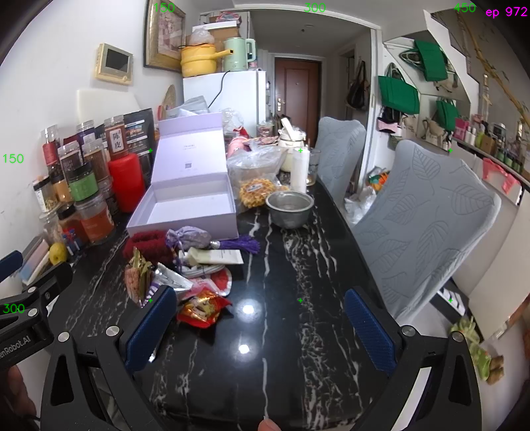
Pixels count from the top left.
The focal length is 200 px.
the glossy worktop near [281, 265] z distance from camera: 0.336 m
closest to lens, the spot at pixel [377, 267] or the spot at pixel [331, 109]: the spot at pixel [377, 267]
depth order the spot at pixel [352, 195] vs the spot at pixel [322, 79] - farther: the spot at pixel [322, 79]
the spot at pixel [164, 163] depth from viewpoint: 0.537 m
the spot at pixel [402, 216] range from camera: 0.493 m
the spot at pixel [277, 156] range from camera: 0.526 m
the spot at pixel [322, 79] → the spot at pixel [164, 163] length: 3.771 m
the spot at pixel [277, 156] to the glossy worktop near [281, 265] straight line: 0.318 m
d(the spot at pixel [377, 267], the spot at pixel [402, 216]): 0.170 m
